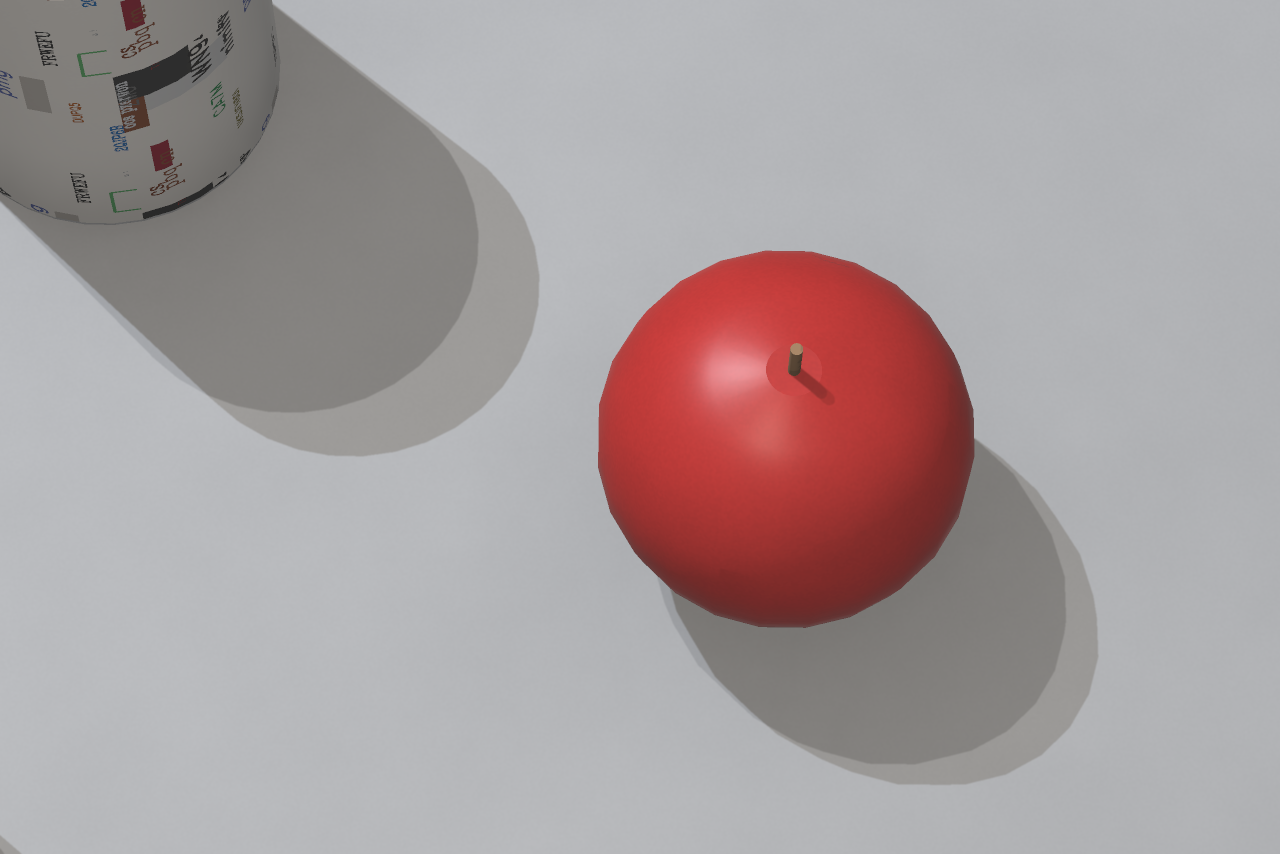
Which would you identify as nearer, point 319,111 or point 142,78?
point 142,78

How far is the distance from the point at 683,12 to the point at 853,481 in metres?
0.155

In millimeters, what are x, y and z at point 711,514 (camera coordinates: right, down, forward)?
(14, 17, 811)

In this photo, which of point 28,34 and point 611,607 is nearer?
point 28,34

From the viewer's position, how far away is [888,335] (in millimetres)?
819

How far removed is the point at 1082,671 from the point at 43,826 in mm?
216

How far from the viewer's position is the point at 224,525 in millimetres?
871

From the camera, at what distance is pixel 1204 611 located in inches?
34.15

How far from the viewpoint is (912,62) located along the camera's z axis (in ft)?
3.005

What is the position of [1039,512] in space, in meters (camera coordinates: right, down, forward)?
(0.084, 0.018, 0.875)

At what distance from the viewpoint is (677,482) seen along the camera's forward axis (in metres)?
0.813

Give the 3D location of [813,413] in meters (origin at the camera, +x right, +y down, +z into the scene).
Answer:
(0.034, -0.003, 0.808)

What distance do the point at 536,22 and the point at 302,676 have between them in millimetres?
160

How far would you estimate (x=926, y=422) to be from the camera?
0.817 meters

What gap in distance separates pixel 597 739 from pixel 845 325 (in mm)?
105

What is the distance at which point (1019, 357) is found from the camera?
0.889 metres

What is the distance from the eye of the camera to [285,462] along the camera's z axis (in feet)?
2.877

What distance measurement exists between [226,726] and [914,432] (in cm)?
15.7

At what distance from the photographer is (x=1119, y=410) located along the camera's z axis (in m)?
0.885
